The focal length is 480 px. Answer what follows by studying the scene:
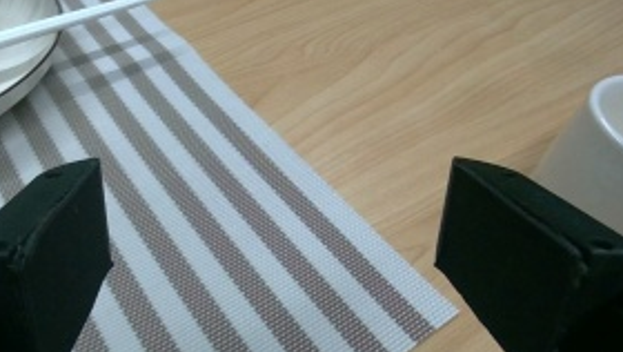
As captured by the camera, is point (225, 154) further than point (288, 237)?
Yes

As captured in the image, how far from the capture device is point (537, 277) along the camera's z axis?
0.084 meters

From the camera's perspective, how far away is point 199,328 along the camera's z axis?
0.184m

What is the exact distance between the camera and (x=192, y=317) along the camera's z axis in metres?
0.187

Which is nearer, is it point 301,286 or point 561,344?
point 561,344

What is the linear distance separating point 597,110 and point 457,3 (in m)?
0.233

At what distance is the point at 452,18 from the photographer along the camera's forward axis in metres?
0.384

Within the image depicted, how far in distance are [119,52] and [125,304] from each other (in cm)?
18.0

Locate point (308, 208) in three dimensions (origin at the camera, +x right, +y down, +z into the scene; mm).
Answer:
(-2, 16, 236)

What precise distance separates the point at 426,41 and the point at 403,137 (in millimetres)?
108

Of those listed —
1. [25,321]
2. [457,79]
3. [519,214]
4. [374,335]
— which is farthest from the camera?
[457,79]

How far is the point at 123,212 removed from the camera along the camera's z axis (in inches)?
8.51

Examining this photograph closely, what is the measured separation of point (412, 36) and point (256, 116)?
14.7 centimetres

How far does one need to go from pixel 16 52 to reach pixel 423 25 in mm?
276

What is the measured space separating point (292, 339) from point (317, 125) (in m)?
0.130

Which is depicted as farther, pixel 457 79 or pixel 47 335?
pixel 457 79

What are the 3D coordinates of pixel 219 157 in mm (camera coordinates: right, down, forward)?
(-49, -10, 250)

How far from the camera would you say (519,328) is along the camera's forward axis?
3.45 inches

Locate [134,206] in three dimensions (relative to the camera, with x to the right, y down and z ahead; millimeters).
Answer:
(-84, 14, 220)

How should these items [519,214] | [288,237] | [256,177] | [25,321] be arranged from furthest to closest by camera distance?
[256,177], [288,237], [519,214], [25,321]

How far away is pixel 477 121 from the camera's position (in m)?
0.303

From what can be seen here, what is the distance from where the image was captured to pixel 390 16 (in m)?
0.377

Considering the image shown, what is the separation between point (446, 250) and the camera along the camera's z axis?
0.360ft
